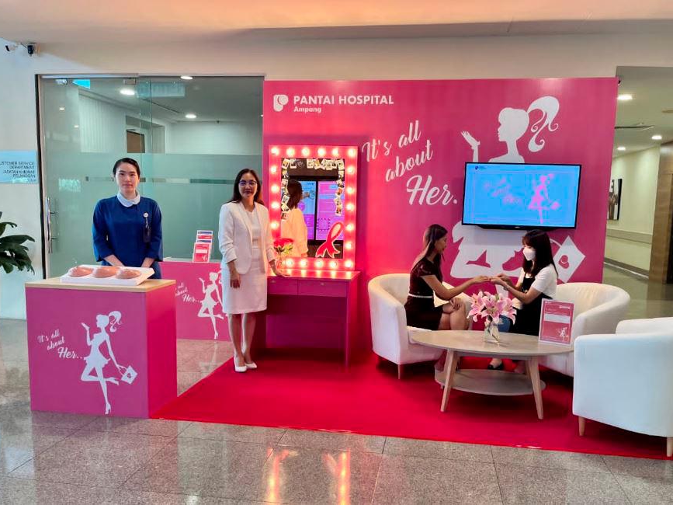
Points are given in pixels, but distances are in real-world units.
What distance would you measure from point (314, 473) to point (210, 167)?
363 cm

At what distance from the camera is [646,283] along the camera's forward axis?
365 inches

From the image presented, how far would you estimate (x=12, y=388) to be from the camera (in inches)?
140

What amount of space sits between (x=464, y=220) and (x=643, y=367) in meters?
2.02

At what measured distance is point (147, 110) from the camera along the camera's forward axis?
5248mm

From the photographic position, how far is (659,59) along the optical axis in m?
4.35

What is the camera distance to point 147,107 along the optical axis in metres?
5.25

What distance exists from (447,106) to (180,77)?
2.79 meters

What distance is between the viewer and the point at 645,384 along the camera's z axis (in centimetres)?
260

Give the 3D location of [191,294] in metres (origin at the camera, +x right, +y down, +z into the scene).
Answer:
(-1.44, 0.42, 4.86)

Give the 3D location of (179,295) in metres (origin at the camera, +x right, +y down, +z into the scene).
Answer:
(-1.57, 0.43, 4.89)

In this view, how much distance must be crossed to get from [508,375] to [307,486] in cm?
185

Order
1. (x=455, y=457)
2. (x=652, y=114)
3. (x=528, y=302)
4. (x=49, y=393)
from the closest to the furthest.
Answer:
(x=455, y=457) → (x=49, y=393) → (x=528, y=302) → (x=652, y=114)

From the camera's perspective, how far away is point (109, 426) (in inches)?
114

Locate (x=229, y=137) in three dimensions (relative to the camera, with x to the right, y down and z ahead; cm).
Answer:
(-116, -125, 531)

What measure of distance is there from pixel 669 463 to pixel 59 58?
6.31m

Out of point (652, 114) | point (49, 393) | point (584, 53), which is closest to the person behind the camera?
point (49, 393)

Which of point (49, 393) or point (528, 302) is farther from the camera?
point (528, 302)

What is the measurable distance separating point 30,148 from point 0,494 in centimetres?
429

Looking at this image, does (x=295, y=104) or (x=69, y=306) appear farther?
(x=295, y=104)

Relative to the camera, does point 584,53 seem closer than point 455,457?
No

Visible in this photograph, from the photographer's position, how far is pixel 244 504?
217 cm

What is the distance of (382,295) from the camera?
3.89 metres
